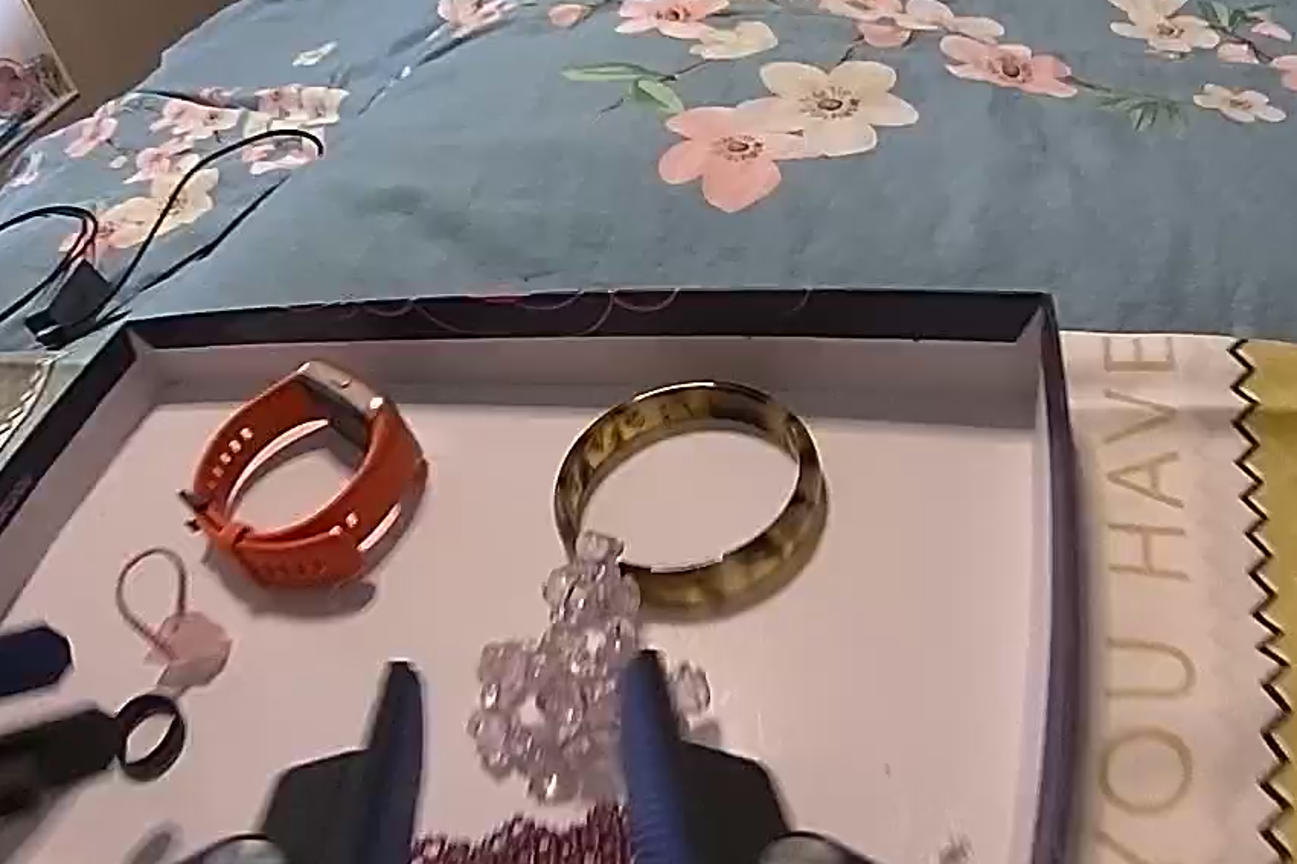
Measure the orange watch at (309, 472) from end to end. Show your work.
Physical size ≈ 5.8 cm
Edges: (244, 570), (367, 386)
Size in pixels = √((367 − 244)² + (570 − 386)²) = 221 px
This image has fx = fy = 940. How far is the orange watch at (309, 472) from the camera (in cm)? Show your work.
Depth = focal length × physical size ÷ size in pixels = 940 × 5.8 ÷ 221 = 24.7 cm
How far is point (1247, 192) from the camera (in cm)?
32.8
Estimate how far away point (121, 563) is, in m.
0.272
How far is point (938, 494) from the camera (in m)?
0.194
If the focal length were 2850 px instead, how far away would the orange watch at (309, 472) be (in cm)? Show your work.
Depth = focal length × physical size ÷ size in pixels = 2850 × 5.8 ÷ 221 = 74.8 cm
